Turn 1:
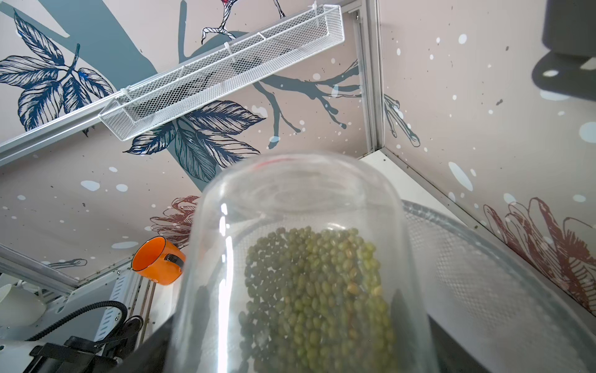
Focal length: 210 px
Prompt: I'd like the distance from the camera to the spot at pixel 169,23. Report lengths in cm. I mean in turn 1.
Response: 40

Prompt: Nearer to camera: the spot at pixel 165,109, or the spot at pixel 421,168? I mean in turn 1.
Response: spot at pixel 165,109

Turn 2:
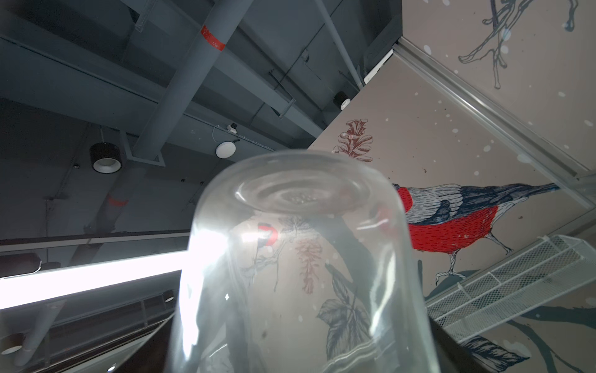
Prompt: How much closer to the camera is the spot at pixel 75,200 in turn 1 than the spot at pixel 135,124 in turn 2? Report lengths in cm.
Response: 120

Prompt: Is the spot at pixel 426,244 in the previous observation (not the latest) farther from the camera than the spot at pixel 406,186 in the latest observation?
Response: no

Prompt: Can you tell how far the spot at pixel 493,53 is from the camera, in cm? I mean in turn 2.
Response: 42

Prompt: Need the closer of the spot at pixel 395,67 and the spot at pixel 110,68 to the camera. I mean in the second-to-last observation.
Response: spot at pixel 110,68

